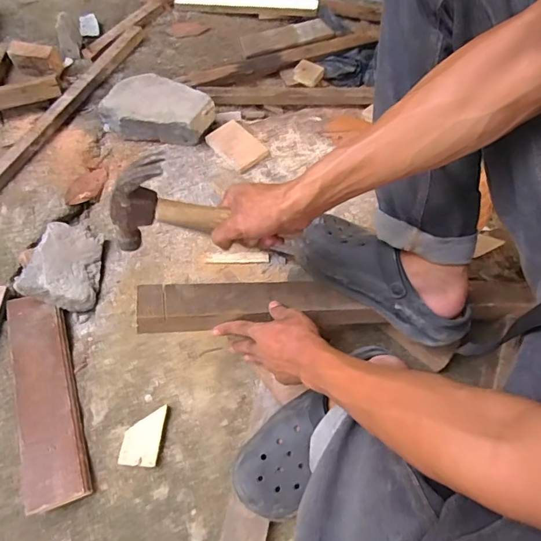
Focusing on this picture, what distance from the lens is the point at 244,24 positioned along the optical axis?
3.745 ft

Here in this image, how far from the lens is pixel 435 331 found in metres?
0.589

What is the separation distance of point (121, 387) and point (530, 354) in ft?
1.886

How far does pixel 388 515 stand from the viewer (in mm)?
312

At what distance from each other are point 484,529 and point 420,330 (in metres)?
0.344

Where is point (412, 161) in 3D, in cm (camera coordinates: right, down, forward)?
(13.4, -10.3, 42.3)

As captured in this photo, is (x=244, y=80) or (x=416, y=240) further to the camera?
(x=244, y=80)

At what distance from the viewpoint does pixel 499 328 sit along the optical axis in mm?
726

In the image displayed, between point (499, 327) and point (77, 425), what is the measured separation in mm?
680

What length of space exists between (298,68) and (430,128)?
0.683m

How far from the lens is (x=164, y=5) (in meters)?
1.116

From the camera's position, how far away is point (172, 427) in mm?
680

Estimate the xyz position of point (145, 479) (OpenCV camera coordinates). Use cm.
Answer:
(-18.2, 30.4, 65.1)

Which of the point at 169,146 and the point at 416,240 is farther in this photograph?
the point at 169,146

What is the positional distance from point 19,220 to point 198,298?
476mm

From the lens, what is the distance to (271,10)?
3.614ft

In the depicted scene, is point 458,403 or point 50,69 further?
point 50,69

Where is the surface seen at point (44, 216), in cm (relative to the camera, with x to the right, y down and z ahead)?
(-43.4, -10.4, 86.1)

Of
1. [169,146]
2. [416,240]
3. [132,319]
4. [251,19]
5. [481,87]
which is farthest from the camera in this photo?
[251,19]

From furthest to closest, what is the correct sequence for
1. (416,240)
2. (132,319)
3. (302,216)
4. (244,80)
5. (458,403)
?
1. (244,80)
2. (132,319)
3. (416,240)
4. (302,216)
5. (458,403)

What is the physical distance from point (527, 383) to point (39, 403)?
2.149ft

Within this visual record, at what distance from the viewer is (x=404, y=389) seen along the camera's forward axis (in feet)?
1.142

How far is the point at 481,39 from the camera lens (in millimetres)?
370
